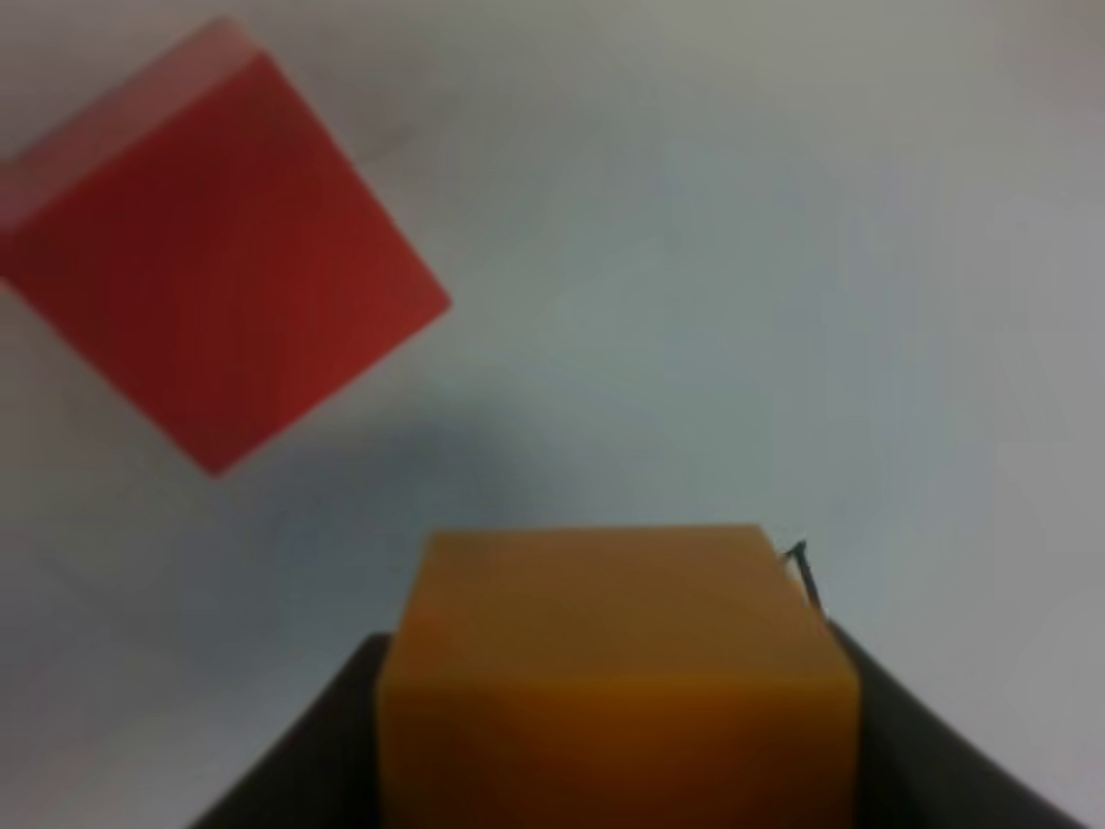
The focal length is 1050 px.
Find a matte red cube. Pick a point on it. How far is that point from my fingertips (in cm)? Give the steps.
Where the fingertips would meet: pixel (578, 678), depth ≈ 12.0 cm
Matte red cube: pixel (216, 259), depth ≈ 12.4 cm
Forward = object depth - fingertip depth = 12.4 - 12.0 = 0.4 cm
Right of the fingertips ≈ -4.2 cm
Down from the fingertips ≈ -4.8 cm
Distance = √(forward² + right² + down²) = √(0.4² + (-4.2)² + (-4.8)²) = 6.4 cm
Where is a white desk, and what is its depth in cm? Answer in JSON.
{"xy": [777, 259], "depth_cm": 20.3}
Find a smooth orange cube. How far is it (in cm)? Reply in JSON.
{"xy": [613, 631], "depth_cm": 10.0}
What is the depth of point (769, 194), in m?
0.20
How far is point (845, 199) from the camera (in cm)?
20.3
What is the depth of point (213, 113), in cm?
11.7
